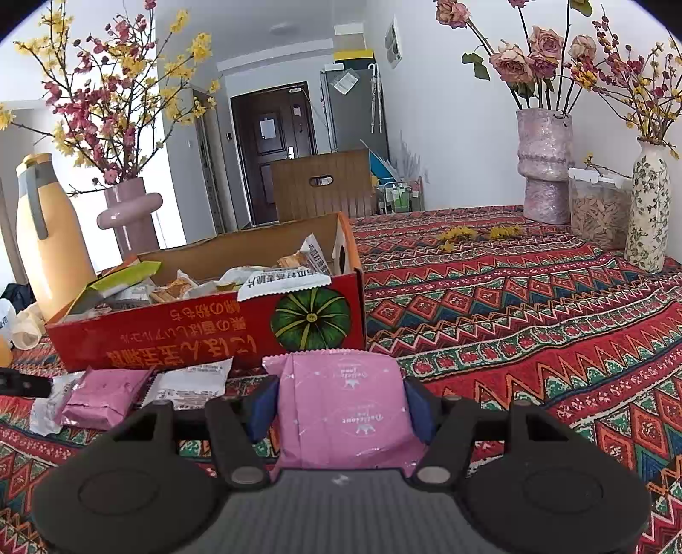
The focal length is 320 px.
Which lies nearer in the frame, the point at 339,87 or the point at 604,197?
the point at 604,197

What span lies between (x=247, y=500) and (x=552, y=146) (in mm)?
673

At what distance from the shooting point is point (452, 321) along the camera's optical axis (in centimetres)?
26.8

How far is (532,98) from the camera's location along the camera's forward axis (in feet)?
1.487

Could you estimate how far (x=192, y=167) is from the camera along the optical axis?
2.819 m

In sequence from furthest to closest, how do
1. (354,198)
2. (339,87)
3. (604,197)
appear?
(339,87) → (354,198) → (604,197)

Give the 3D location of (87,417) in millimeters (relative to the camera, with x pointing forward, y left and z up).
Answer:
(177, 199, -86)

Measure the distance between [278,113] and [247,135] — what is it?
0.569 m

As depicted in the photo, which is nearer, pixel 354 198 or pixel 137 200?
pixel 137 200

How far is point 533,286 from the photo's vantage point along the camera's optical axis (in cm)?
30.8

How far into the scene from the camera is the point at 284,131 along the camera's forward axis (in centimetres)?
416.0

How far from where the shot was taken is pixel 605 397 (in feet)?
0.502

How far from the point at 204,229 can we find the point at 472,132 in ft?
9.274

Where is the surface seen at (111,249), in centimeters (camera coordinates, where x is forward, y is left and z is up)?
(249.3, 228.6, 57.1)

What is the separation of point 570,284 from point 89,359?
51.9 cm

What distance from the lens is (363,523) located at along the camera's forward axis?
0.044m

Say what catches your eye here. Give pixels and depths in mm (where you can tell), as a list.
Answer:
- pink snack packet (347,408)
- red cardboard box (204,333): 226 mm

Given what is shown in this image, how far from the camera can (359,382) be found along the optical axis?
0.114 metres
